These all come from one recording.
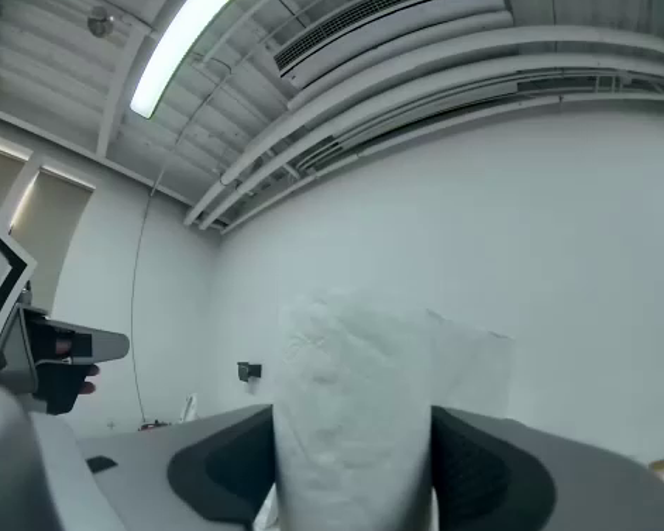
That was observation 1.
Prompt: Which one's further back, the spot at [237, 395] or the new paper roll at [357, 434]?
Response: The spot at [237, 395]

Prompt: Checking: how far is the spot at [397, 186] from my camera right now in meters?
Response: Approximately 1.24m

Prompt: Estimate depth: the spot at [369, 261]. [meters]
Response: Approximately 1.17m

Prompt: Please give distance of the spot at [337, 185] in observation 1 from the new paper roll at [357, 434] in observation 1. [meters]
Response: Approximately 1.66m

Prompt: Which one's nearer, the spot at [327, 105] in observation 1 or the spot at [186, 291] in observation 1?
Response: The spot at [327, 105] in observation 1

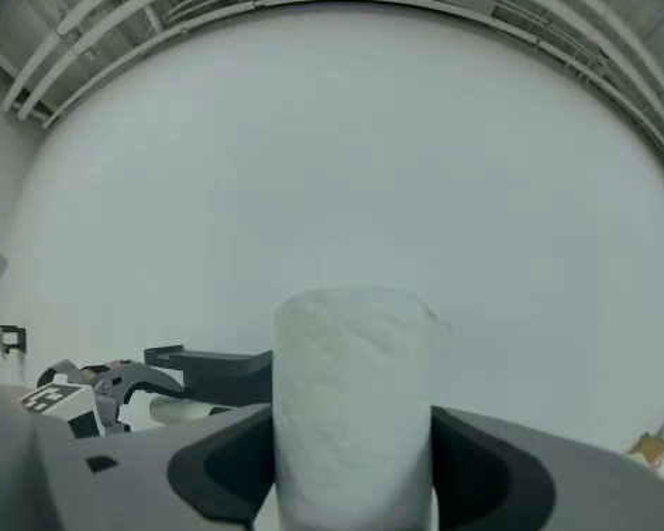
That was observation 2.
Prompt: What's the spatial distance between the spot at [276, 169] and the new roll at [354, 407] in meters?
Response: Approximately 0.41m

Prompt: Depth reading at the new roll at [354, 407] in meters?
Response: Approximately 0.07m

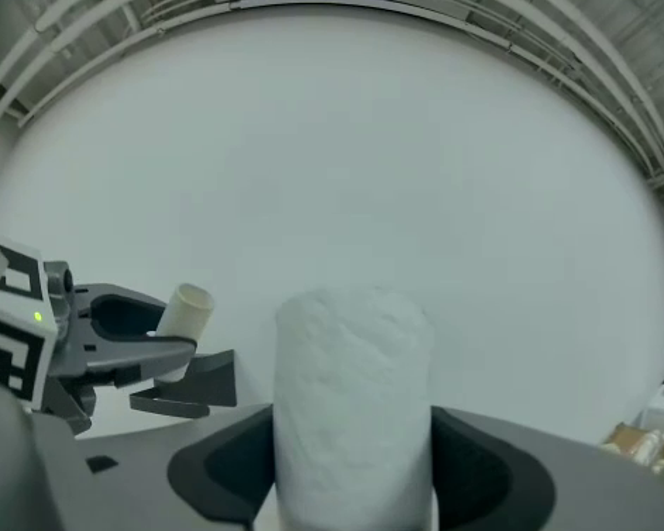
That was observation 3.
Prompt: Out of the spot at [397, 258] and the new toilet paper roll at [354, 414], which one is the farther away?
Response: The spot at [397, 258]

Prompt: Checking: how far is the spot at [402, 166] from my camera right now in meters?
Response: Approximately 0.42m

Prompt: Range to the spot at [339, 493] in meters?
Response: Approximately 0.05m

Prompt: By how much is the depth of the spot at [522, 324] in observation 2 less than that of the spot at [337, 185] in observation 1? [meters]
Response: 1.30m

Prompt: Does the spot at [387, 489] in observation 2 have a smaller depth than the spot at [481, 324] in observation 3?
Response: Yes

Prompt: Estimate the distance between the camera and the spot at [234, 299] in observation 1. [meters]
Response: Approximately 1.91m

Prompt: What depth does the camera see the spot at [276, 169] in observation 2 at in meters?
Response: Approximately 0.39m

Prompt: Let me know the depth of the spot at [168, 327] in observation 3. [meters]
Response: Approximately 0.17m

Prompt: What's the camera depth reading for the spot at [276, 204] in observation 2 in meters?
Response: Approximately 0.37m

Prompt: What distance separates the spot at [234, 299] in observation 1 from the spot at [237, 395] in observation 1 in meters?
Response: Approximately 0.86m

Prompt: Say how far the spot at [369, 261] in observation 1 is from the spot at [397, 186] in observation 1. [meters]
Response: Approximately 0.50m

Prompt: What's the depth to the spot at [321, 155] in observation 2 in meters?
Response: Approximately 0.39m

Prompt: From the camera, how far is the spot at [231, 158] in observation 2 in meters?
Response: Approximately 0.41m

